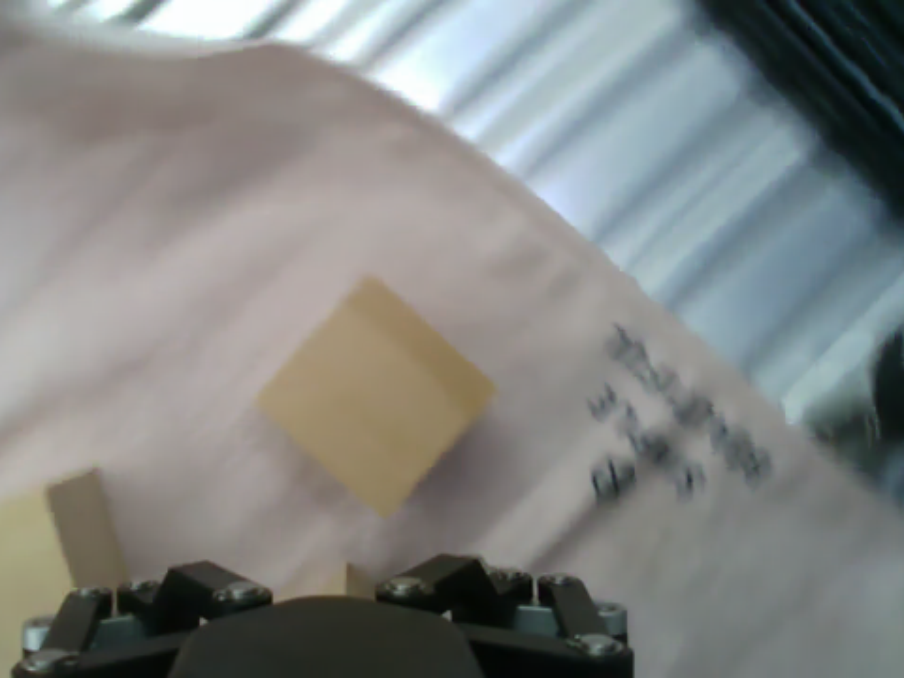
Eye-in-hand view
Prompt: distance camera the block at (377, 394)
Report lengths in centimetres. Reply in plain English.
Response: Maybe 28.3 cm.

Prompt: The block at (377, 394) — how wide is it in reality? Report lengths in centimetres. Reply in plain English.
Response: Somewhere near 5.8 cm.

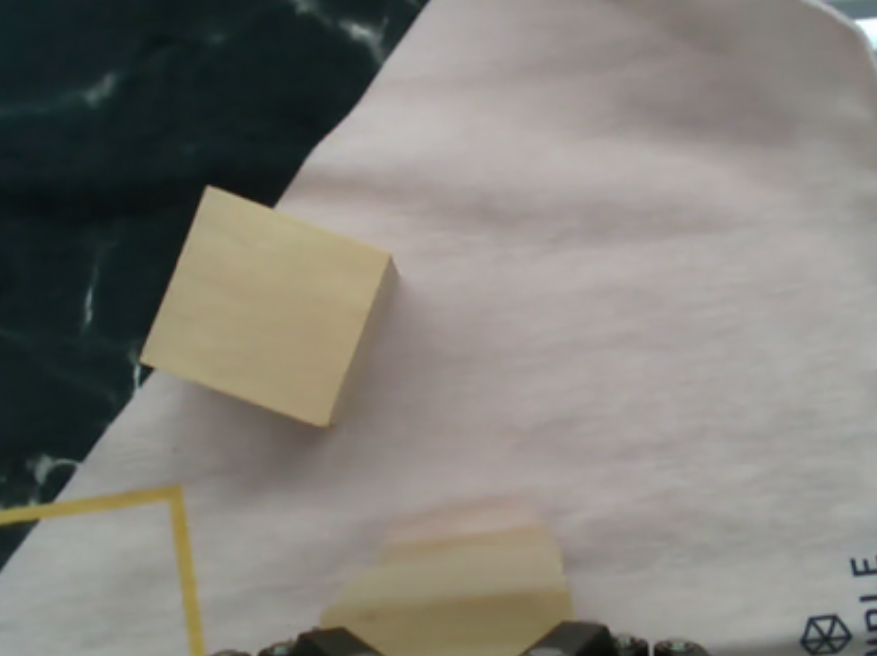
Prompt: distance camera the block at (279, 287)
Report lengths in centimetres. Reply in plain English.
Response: Maybe 29.4 cm.

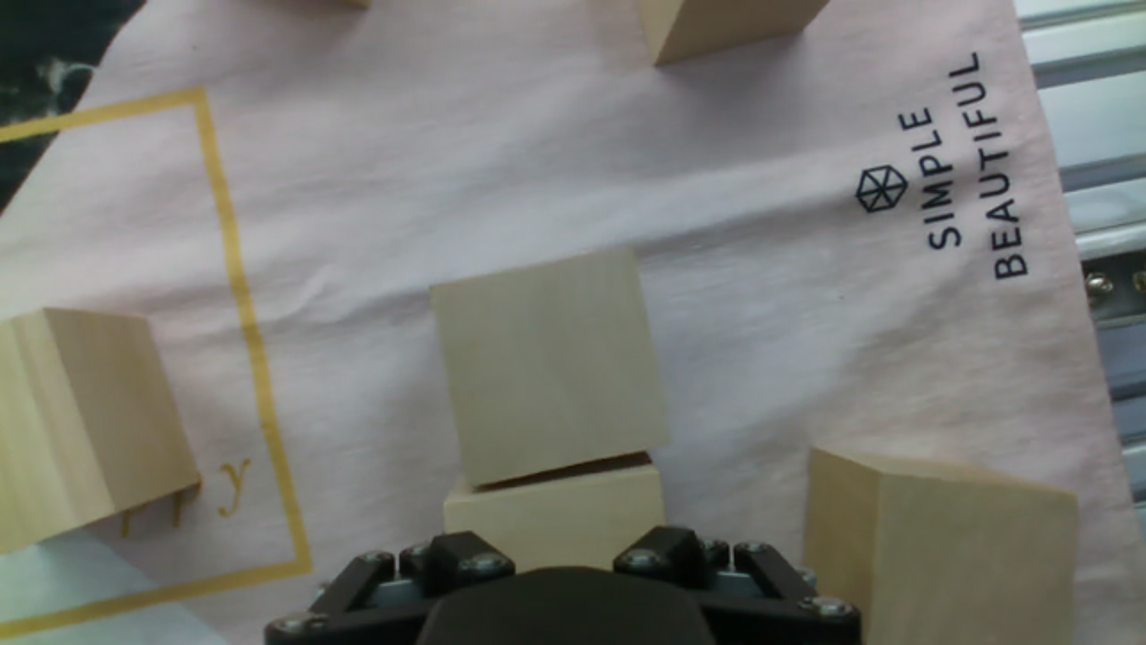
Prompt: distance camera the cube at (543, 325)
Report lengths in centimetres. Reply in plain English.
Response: Maybe 22.7 cm.

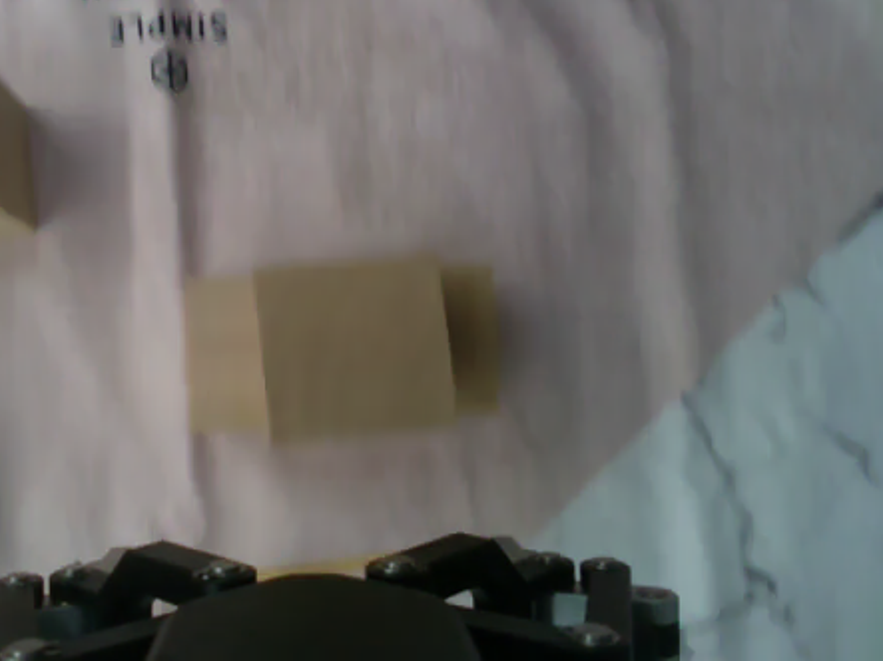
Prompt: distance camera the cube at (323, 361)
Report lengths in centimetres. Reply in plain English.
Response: Maybe 27.8 cm.

